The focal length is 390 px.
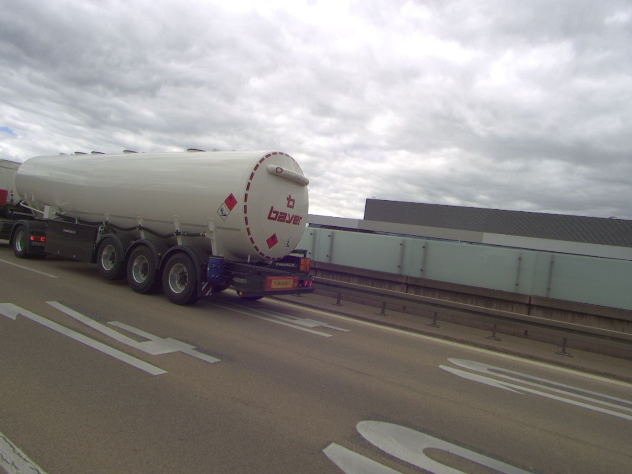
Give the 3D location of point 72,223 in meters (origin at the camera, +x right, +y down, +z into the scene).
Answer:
(-6.52, -0.33, 10.52)

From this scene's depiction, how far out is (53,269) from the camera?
10.6m

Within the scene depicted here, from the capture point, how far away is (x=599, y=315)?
829cm

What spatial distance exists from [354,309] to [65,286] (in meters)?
6.69

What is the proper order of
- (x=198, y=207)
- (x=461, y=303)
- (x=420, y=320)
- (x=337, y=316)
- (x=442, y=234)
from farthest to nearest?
(x=442, y=234), (x=420, y=320), (x=337, y=316), (x=461, y=303), (x=198, y=207)

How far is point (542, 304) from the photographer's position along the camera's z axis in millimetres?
8866

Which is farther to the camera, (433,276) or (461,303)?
(433,276)

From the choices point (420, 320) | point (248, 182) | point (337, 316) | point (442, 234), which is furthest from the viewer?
point (442, 234)

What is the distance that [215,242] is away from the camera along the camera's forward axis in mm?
8232

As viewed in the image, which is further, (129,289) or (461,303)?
(129,289)

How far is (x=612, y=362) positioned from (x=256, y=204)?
767 cm

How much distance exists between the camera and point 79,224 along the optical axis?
1065 cm

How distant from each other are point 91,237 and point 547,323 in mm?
10613

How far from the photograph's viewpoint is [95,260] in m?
9.75

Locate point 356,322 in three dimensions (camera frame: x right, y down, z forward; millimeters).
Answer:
(918, 1872, 8754)

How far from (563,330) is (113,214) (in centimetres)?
1036

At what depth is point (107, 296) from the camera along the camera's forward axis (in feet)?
26.0

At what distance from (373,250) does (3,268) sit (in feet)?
31.5

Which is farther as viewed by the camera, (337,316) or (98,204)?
(98,204)

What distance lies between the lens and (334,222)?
6933 cm

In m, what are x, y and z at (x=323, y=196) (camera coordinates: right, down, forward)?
(0.16, -0.87, 8.70)

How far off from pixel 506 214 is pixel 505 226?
199 centimetres

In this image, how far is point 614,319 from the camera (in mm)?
8240
